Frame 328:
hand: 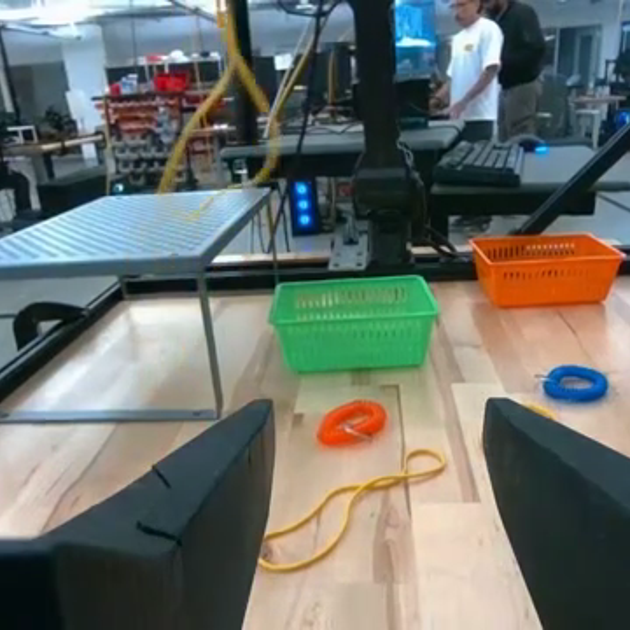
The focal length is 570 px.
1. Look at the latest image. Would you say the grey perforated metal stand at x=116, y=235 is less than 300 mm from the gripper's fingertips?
no
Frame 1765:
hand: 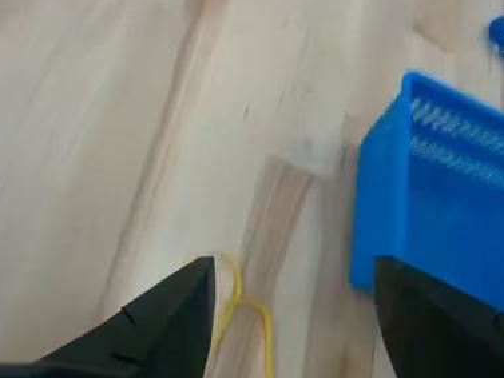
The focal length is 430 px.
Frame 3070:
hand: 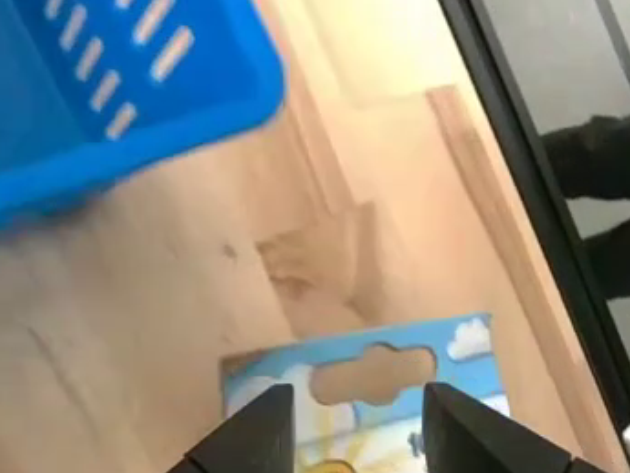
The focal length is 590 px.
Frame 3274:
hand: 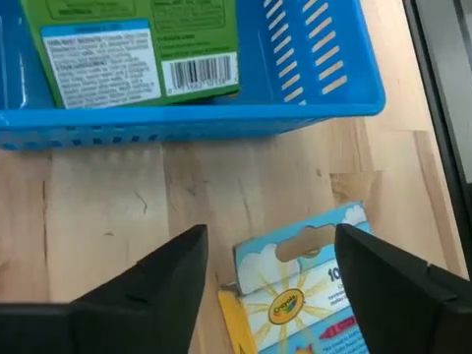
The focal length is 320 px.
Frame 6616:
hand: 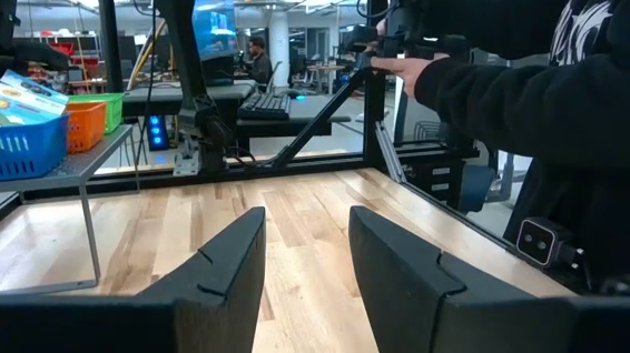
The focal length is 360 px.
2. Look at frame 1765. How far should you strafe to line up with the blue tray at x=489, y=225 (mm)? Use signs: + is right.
139
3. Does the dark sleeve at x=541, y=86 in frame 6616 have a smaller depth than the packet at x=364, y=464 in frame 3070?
no
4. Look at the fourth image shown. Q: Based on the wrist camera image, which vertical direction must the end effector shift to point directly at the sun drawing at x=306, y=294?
down
